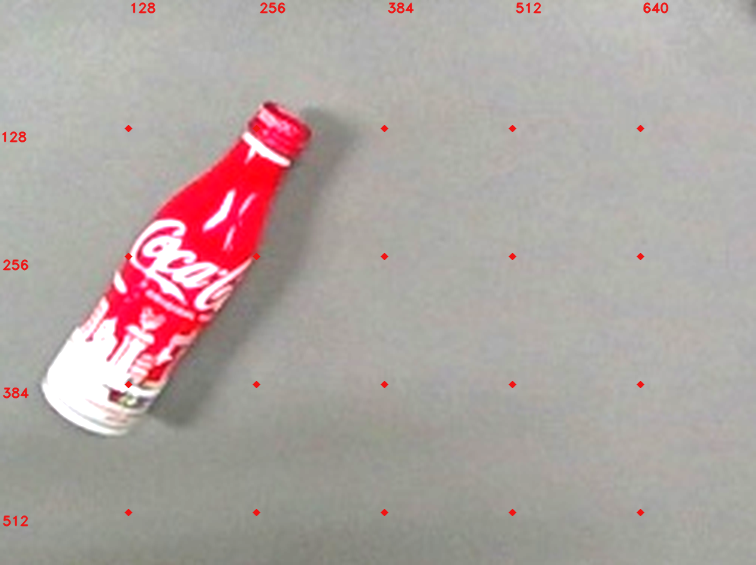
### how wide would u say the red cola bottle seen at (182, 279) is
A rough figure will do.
Just about 0.05 m.

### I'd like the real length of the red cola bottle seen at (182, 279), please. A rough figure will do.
About 0.20 m.

